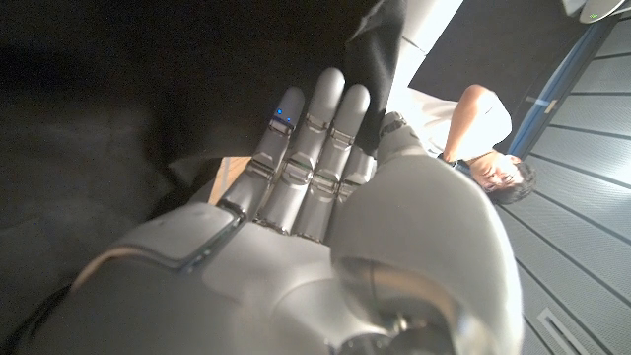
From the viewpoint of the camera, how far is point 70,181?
0.170 metres

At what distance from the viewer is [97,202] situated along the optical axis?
0.638ft

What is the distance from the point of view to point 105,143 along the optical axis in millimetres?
187

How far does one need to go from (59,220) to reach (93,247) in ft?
0.145

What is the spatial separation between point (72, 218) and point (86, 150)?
53mm

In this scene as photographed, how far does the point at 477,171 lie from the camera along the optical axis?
3.681 feet

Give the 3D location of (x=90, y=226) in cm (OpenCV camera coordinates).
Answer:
(-20.4, 3.4, 19.5)

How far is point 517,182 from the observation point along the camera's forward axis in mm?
1050

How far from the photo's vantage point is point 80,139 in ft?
0.551

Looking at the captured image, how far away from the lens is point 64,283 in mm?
188

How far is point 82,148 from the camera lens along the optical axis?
0.171m

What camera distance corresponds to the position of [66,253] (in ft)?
0.599

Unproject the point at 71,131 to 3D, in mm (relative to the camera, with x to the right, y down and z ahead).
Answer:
(-182, -36, 161)

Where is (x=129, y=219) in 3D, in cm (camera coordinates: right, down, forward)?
(-20.3, 3.4, 23.4)
